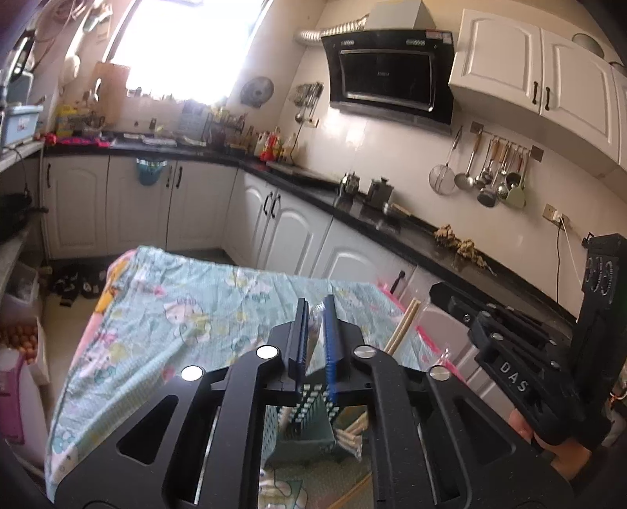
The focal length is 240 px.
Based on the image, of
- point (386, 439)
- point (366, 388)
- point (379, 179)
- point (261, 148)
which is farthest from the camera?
point (261, 148)

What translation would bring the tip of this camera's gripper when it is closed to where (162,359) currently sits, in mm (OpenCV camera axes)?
(-233, 136, 163)

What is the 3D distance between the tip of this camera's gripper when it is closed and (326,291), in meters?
0.54

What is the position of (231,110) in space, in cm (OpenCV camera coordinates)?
(-66.4, -113.5, 166.1)

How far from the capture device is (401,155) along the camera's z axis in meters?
1.29

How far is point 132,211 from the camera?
1067 mm

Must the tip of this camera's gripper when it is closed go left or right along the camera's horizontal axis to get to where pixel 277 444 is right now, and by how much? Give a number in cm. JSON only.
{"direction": "left", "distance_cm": 3.3}

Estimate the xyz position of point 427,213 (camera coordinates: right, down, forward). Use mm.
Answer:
(628, -200, 1218)

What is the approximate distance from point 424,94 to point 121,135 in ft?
6.17

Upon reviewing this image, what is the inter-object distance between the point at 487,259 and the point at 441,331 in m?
0.58

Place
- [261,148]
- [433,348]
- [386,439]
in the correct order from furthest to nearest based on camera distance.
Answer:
[261,148] → [433,348] → [386,439]

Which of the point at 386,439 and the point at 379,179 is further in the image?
the point at 379,179

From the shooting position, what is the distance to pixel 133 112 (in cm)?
115.2

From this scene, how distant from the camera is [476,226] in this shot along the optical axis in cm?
103.7

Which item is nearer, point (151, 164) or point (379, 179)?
point (151, 164)

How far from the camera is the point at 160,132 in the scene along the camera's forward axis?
125.6 cm

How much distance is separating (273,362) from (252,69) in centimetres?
222.3

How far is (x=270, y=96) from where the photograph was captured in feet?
5.84

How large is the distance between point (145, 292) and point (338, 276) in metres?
0.73

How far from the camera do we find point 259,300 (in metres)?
0.53

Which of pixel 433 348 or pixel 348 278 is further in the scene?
pixel 348 278

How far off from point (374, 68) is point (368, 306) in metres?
1.33

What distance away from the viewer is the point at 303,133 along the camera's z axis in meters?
1.81

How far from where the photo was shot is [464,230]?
108.4cm

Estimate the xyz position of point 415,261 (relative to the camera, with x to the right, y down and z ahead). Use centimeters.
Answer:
(33.2, 3.8, 73.9)

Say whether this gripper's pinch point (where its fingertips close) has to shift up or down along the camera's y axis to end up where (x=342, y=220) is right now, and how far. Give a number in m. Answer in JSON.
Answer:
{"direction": "up", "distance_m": 0.149}

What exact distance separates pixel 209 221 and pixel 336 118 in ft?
3.84
